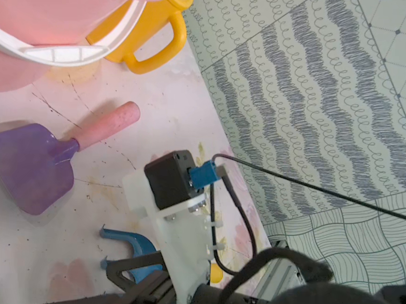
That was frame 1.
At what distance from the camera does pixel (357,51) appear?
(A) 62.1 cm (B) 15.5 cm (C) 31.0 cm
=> A
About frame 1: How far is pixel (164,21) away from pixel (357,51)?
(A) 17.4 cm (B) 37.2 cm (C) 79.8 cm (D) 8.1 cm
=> B
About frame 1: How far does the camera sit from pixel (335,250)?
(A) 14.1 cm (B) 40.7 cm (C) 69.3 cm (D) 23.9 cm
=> C
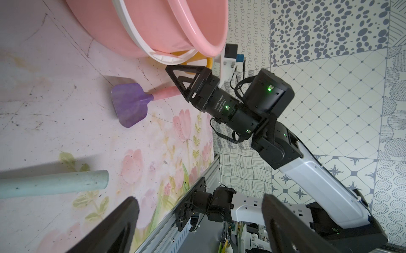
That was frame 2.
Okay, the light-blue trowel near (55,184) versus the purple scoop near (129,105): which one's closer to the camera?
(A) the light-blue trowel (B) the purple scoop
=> A
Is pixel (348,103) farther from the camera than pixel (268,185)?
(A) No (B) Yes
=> A
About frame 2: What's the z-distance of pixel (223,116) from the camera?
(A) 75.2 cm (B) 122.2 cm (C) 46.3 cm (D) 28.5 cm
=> D
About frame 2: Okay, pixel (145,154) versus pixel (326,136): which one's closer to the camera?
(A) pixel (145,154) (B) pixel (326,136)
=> A
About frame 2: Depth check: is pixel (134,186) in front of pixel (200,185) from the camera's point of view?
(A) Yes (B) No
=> A
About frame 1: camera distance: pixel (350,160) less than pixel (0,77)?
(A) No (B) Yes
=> A
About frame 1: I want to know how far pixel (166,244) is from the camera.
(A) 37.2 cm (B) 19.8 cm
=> B
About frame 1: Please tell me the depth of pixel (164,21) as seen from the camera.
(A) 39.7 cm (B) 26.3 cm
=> A
